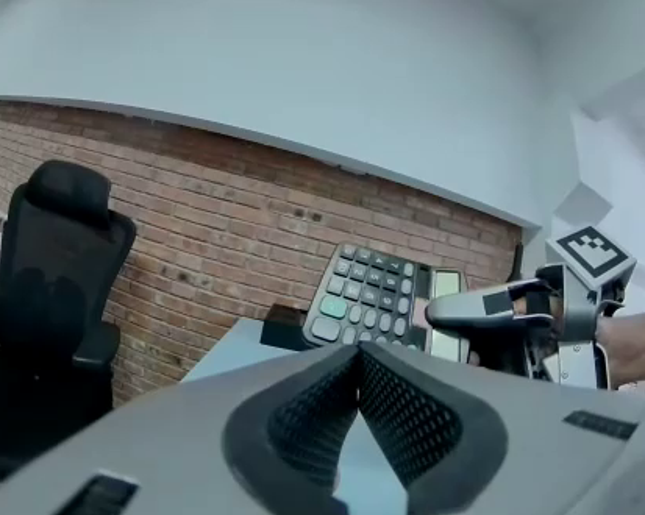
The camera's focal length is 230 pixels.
Would the spot at pixel [358, 97] be farther from the viewpoint than the spot at pixel [224, 362]? Answer: Yes.
Would the spot at pixel [163, 91] be farther from the viewpoint than the spot at pixel [359, 334]? Answer: Yes.
Checking: how far is the spot at pixel [295, 258] from my camera right now? Answer: Close to 89.5 cm.
Estimate the camera's range to the spot at pixel [150, 305]. Answer: The depth is 84.7 cm.
Find the depth of the spot at pixel [231, 30]. Answer: The camera is 70.7 cm from the spot at pixel [231, 30].
Can you estimate how far the spot at pixel [295, 258] is from the spot at pixel [359, 334]? Answer: Approximately 71.4 cm.
